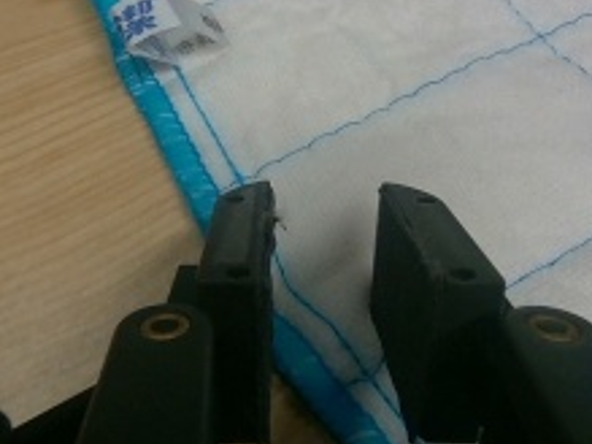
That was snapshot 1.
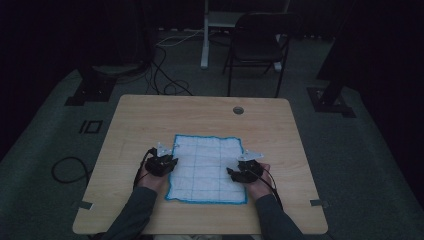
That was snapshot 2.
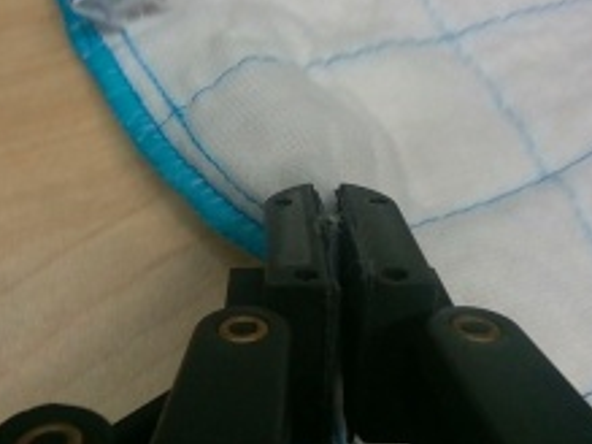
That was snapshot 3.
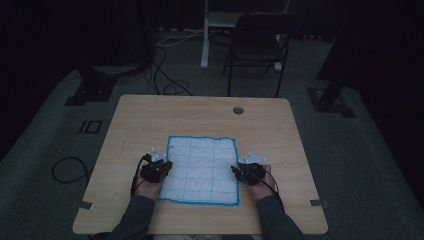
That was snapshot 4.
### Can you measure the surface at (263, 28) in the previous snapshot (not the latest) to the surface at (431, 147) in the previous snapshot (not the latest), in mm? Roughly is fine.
49

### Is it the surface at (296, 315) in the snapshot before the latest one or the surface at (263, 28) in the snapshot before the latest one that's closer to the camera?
surface at (296, 315) in the snapshot before the latest one

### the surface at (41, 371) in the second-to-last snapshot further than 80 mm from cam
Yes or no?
Yes

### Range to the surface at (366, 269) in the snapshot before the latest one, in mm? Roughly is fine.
79

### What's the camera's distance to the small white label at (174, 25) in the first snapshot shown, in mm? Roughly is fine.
134

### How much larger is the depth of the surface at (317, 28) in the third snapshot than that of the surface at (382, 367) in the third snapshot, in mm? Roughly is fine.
75

